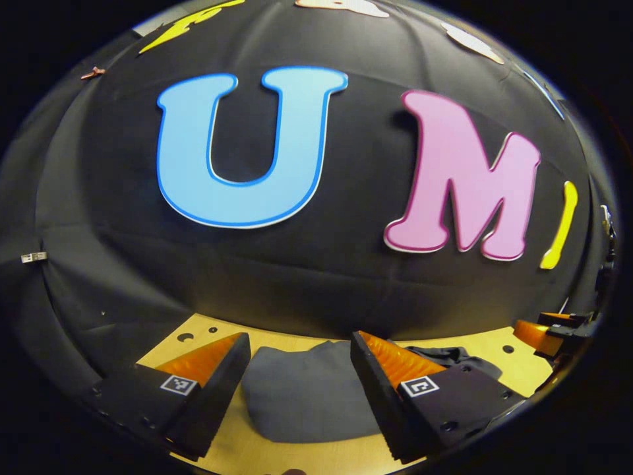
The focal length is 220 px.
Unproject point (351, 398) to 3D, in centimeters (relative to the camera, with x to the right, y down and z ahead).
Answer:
(7.4, 34.7, 28.6)

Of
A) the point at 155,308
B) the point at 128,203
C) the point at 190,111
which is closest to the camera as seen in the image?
the point at 190,111

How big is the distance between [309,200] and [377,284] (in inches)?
8.12

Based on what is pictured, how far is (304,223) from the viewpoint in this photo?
1.038ft

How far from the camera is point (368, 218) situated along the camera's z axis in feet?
1.012

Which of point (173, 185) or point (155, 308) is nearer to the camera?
point (173, 185)

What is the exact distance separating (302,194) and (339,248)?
0.112 metres

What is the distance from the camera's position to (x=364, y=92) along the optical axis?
238 mm

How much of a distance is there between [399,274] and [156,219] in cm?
47.8

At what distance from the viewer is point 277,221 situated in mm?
307

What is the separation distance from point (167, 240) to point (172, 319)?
336 millimetres

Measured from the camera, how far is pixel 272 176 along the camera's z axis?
28.3cm

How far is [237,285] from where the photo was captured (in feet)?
1.301

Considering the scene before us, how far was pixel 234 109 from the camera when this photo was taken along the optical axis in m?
0.247

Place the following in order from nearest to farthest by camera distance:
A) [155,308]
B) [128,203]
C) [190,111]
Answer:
[190,111] < [128,203] < [155,308]

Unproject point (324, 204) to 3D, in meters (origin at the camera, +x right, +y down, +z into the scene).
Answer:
(0.012, -0.055, 0.303)

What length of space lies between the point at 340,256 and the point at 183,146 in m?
0.332

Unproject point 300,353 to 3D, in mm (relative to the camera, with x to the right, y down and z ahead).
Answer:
(-34, 309, 427)

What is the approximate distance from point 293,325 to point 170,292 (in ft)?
1.140

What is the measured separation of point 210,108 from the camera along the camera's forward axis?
0.794ft

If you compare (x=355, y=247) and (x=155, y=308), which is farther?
(x=155, y=308)

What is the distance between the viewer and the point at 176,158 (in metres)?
0.269

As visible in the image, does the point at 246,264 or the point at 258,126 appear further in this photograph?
the point at 246,264
